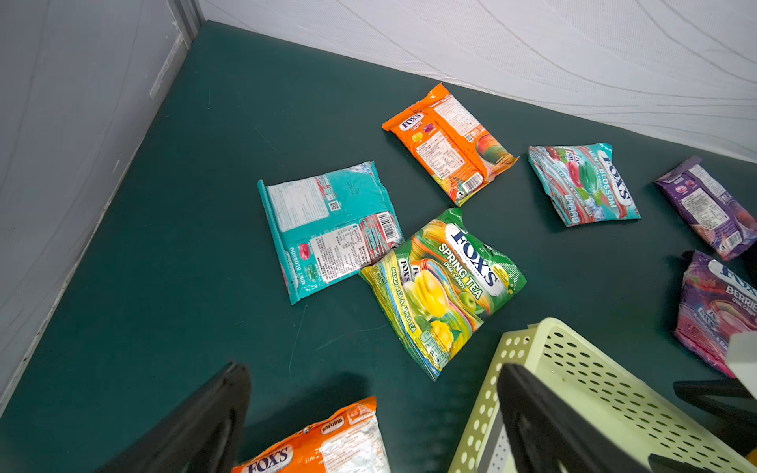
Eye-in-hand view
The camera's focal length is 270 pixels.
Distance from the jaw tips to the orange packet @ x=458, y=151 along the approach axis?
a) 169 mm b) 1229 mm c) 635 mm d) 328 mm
d
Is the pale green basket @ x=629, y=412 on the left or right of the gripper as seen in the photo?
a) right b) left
a
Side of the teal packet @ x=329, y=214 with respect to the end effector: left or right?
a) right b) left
b
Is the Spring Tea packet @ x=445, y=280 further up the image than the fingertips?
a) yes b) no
a
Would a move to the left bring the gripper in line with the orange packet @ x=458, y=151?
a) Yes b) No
b
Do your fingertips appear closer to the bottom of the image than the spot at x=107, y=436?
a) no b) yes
a
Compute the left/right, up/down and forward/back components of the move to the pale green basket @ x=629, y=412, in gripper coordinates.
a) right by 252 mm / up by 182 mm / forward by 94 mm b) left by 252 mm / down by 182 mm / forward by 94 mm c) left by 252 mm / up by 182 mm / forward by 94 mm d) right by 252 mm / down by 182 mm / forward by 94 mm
d
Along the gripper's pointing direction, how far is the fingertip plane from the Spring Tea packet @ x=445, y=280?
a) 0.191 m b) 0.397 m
a
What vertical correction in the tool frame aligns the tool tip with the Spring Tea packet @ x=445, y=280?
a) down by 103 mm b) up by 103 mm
a
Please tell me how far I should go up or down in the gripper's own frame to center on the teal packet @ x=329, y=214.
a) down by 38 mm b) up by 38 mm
a
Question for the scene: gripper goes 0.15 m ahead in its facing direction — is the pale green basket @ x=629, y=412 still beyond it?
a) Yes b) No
b
